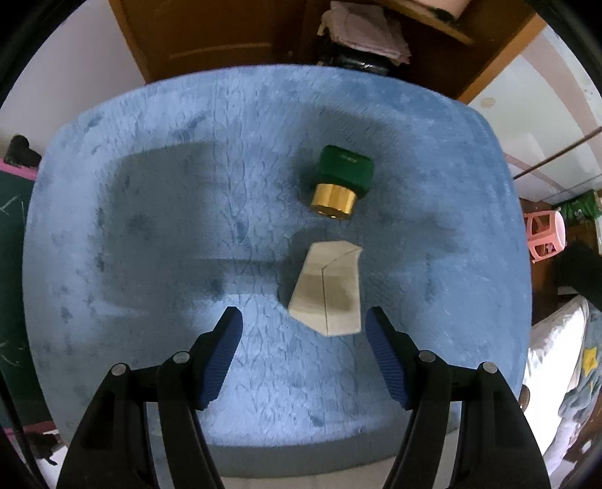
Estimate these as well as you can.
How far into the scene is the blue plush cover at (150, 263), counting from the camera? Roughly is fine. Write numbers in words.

Six inches

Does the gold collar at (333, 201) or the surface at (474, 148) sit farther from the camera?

The surface at (474, 148)

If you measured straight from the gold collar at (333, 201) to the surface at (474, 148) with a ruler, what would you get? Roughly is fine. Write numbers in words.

Nine inches

